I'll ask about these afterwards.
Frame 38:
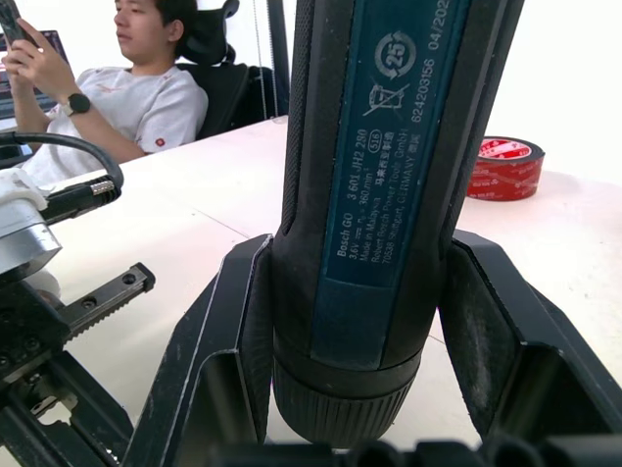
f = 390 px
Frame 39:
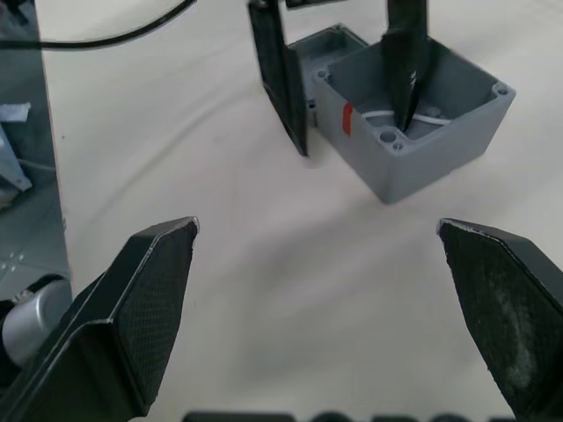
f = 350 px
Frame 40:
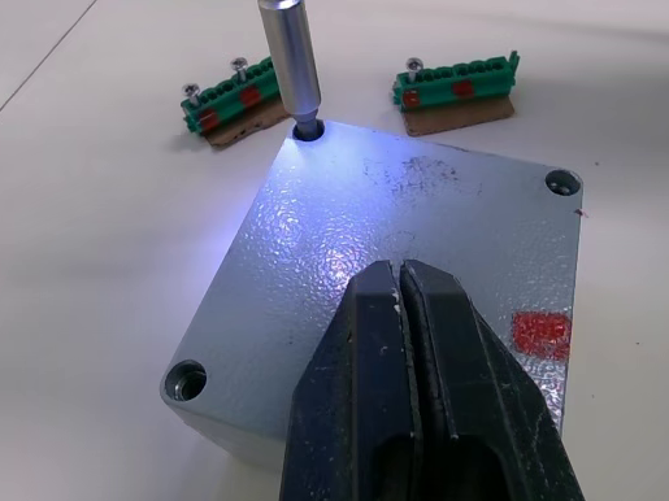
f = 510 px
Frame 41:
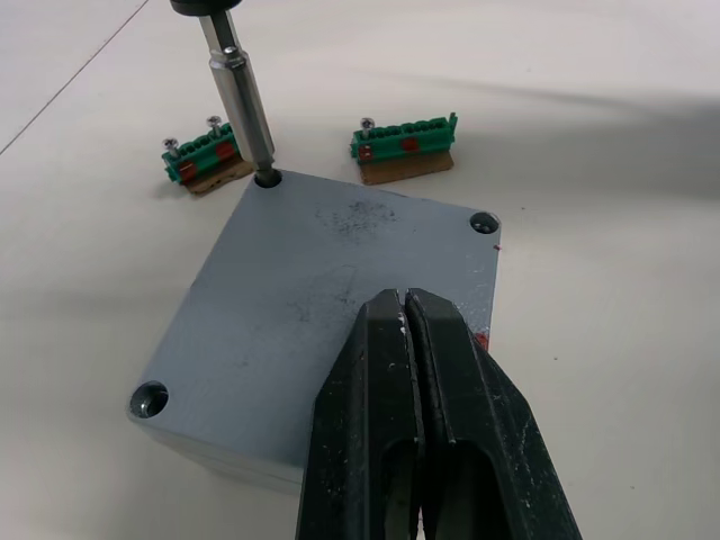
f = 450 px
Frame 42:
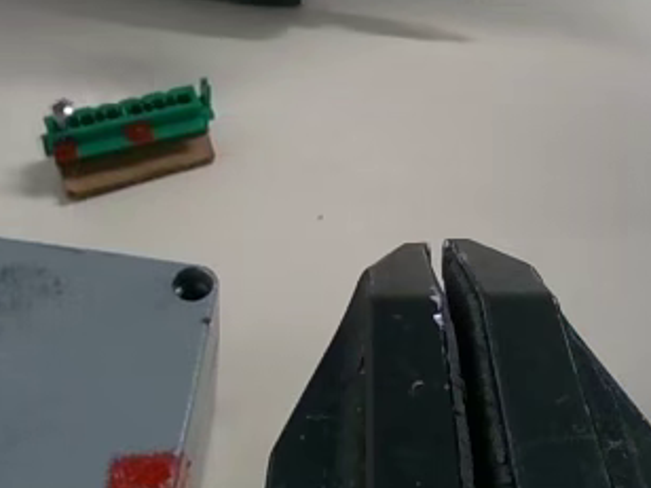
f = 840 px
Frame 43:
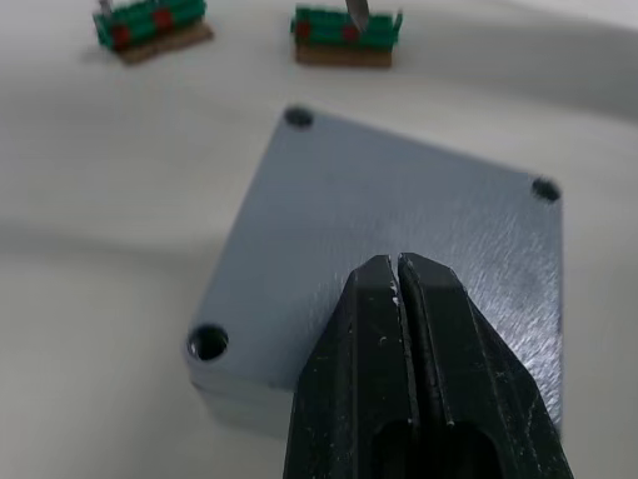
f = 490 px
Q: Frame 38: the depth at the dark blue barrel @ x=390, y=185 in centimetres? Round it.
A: Around 6 cm
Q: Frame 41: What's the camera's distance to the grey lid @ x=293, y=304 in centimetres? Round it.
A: Around 10 cm
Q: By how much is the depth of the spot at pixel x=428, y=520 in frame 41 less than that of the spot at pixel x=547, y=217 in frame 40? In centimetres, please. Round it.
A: 5 cm
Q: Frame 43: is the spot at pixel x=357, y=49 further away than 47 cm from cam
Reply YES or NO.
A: NO
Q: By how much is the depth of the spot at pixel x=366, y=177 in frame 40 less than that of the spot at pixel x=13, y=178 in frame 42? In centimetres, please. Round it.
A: 10 cm
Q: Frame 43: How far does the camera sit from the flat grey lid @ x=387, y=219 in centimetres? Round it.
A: Around 12 cm
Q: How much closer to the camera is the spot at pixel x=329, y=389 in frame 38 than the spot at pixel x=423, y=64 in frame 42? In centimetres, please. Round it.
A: 19 cm
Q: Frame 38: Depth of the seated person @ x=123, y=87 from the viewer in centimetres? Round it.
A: Around 102 cm
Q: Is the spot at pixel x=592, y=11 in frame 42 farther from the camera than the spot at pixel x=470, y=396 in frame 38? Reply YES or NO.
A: YES
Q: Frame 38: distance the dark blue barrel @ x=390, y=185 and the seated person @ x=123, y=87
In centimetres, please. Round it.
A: Around 115 cm
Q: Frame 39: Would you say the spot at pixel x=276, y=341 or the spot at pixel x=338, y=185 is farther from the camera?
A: The spot at pixel x=338, y=185
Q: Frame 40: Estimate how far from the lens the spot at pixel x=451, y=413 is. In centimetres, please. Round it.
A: Around 6 cm
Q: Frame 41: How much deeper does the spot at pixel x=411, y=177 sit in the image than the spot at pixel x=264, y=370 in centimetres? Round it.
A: Around 10 cm
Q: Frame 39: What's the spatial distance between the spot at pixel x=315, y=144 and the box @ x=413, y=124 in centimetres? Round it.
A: Around 6 cm
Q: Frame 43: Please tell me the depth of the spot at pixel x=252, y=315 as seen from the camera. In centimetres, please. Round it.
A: Around 10 cm
